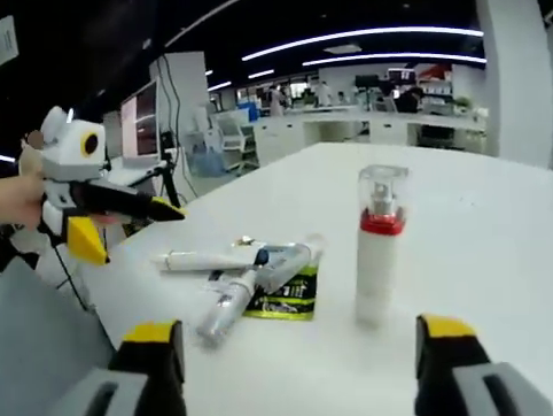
- is point <469, 77> nearer to camera compared to point <357, 338>
(1) No
(2) Yes
- 1
- I'd like to know the distance between point <469, 77> and point <224, 159>.
(1) 9.1 meters
(2) 5.5 meters
- 2
- Point <139, 340> and point <270, 385>: how much farther off is the second one, in meters?
- 0.1 meters
- Guess how far point <259, 121> is from the lens.
(1) 6.8 meters
(2) 13.7 meters
(3) 3.4 meters
- 3
- Which sits in front relative to the camera, point <397, 54> or point <224, 159>?
(1) point <397, 54>
(2) point <224, 159>
- 2
- how far apart point <397, 54> and point <139, 340>
(1) 4.0 meters
(2) 9.5 meters
(3) 2.5 meters
(4) 6.1 meters
- 4
- Give an estimate of the distance between point <270, 385> and point <259, 121>.
(1) 11.7 meters
(2) 3.5 meters
(3) 6.4 meters
(4) 1.9 meters
- 2
